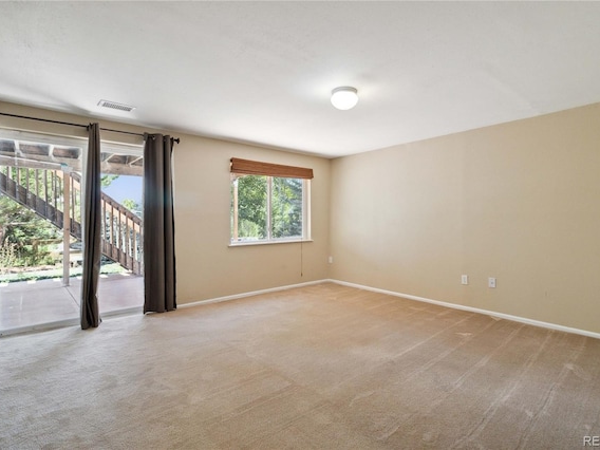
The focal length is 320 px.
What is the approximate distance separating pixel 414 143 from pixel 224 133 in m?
2.81

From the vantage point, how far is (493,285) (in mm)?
3854

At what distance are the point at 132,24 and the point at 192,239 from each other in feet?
9.70

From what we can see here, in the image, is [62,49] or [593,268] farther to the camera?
[593,268]

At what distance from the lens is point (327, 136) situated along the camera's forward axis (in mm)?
4518

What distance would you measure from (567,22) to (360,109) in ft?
5.97

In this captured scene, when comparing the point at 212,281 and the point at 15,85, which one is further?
the point at 212,281

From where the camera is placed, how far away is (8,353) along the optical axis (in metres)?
3.00

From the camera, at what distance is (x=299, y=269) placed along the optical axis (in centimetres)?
572

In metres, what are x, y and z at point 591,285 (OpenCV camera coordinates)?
(3.01, 0.63, 3.12)

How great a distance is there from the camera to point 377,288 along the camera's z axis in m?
5.25

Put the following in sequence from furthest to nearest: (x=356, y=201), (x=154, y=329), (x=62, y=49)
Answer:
(x=356, y=201) → (x=154, y=329) → (x=62, y=49)

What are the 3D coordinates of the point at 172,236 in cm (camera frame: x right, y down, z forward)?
(-168, 15, 426)

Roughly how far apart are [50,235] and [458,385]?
4.41 meters

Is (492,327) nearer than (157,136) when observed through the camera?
Yes

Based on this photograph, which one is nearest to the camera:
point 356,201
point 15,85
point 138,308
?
point 15,85

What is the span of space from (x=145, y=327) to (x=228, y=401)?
196cm

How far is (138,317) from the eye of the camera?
4.01 meters

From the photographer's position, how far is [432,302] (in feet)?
14.6

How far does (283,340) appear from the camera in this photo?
3163mm

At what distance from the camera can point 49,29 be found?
6.76ft

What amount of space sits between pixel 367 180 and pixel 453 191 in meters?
1.55

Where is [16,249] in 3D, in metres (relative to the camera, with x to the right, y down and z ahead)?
(-3.08, 0.27, 3.58)
